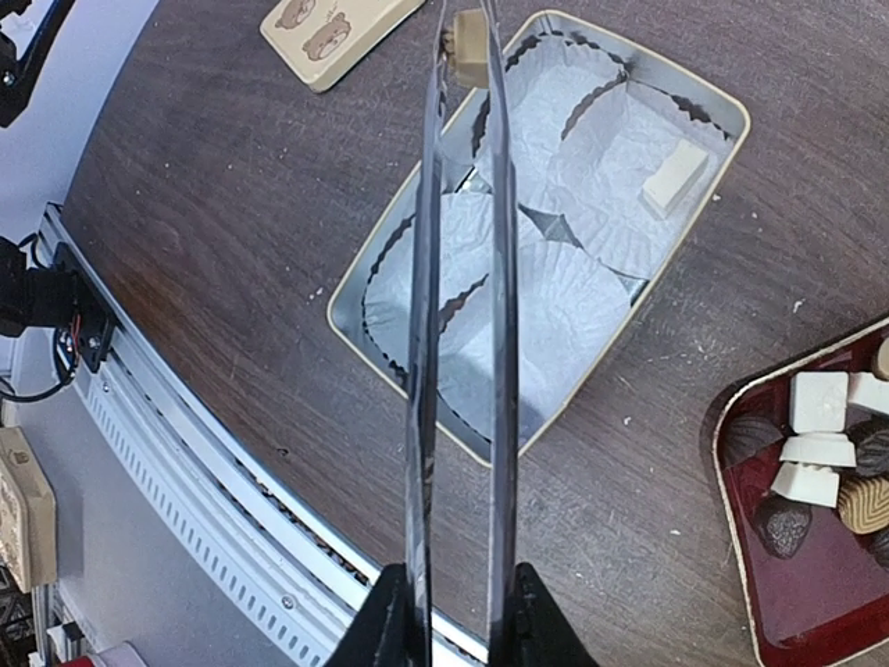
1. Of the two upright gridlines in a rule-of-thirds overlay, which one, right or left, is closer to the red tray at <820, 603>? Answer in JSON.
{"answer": "right"}
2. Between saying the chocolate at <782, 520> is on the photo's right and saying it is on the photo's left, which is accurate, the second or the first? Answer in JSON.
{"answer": "the first"}
